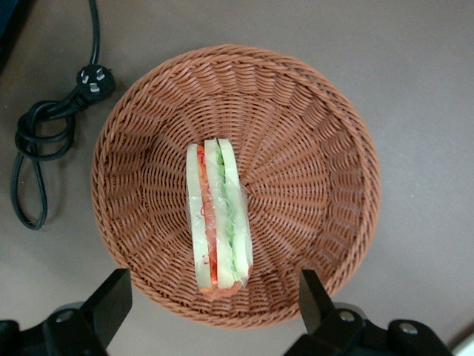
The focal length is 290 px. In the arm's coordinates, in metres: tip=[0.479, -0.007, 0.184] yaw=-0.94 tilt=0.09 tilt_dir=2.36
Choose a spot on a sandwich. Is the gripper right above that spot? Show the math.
Sandwich: pixel (218, 216)
Spot straight below the gripper: (233, 223)
Offset right in the picture ≈ -0.014 m
Offset up in the picture ≈ 0.006 m
Picture right, in the arm's axes = (cos(yaw), sin(yaw)) = (cos(-0.94), sin(-0.94)) = (0.590, -0.808)
Picture up, in the arm's axes = (-sin(yaw), cos(yaw)) = (0.808, 0.590)
Move = offset right · picture right + offset up · picture up = -0.014 · (0.590, -0.808) + 0.006 · (0.808, 0.590) = (-0.003, 0.015) m
New position = tip + move = (0.479, -0.007) + (-0.003, 0.015) = (0.476, 0.008) m
Length of the move = √((-0.003)² + 0.015²) = 0.015 m
Lined up (within 0.02 m)? 0.015 < 0.02, so yes
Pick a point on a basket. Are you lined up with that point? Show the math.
Basket: pixel (311, 170)
Spot straight below the gripper: (233, 223)
Offset right in the picture ≈ 0.078 m
Offset up in the picture ≈ 0.035 m
Picture right, in the arm's axes = (cos(yaw), sin(yaw)) = (cos(-0.94), sin(-0.94)) = (0.590, -0.808)
Picture up, in the arm's axes = (-sin(yaw), cos(yaw)) = (0.808, 0.590)
Move = offset right · picture right + offset up · picture up = 0.078 · (0.590, -0.808) + 0.035 · (0.808, 0.590) = (0.074, -0.042) m
New position = tip + move = (0.479, -0.007) + (0.074, -0.042) = (0.553, -0.049) m
Length of the move = √(0.074² + (-0.042)²) = 0.085 m
Lined up (within 0.02 m)? 0.085 ≥ 0.02, so no
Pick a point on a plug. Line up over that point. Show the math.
Plug: pixel (95, 82)
Spot straight below the gripper: (233, 223)
Offset right in the picture ≈ -0.154 m
Offset up in the picture ≈ 0.132 m
Picture right, in the arm's axes = (cos(yaw), sin(yaw)) = (cos(-0.94), sin(-0.94)) = (0.590, -0.808)
Picture up, in the arm's axes = (-sin(yaw), cos(yaw)) = (0.808, 0.590)
Move = offset right · picture right + offset up · picture up = -0.154 · (0.590, -0.808) + 0.132 · (0.808, 0.590) = (0.016, 0.202) m
New position = tip + move = (0.479, -0.007) + (0.016, 0.202) = (0.495, 0.195) m
Length of the move = √(0.016² + 0.202²) = 0.203 m
Lined up before the move (within 0.02 m)? 0.203 ≥ 0.02, so no
